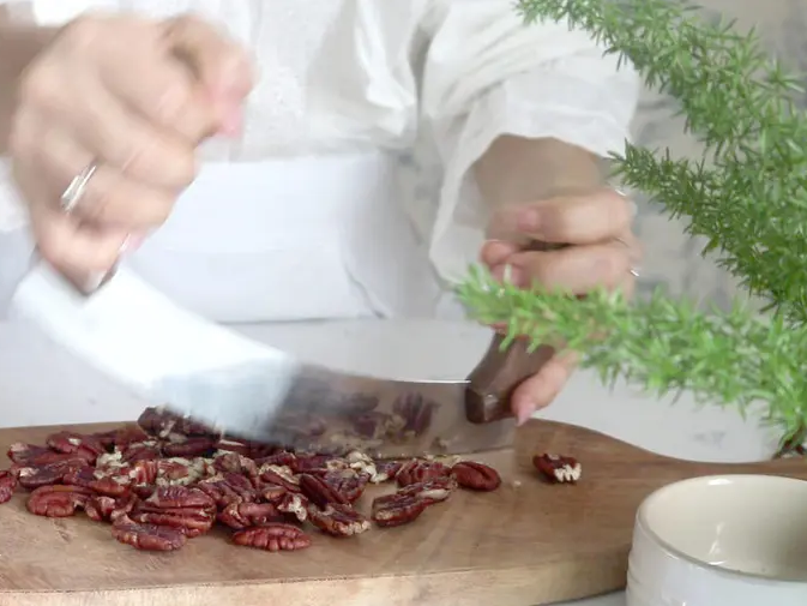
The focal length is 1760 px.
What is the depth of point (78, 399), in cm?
81.8
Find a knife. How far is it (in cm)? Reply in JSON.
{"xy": [271, 377], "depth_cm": 72.2}
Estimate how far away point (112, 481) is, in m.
0.67
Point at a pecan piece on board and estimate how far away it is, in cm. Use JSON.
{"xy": [176, 519], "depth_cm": 64.9}
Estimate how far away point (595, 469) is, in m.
0.72
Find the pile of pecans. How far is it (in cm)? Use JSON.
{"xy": [223, 485], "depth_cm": 67.7}
